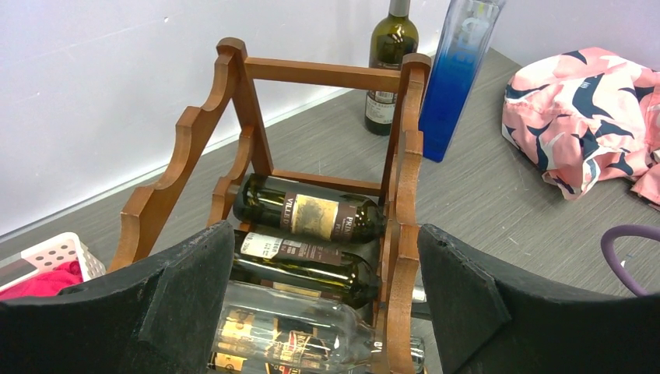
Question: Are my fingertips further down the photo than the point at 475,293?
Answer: no

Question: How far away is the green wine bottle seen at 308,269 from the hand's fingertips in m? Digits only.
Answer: 0.275

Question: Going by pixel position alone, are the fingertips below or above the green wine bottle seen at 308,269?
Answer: above

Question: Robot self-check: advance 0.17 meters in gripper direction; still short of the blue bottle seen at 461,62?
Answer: yes

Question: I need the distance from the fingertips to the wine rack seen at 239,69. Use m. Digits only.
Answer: 0.298

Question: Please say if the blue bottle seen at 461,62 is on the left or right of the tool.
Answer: right

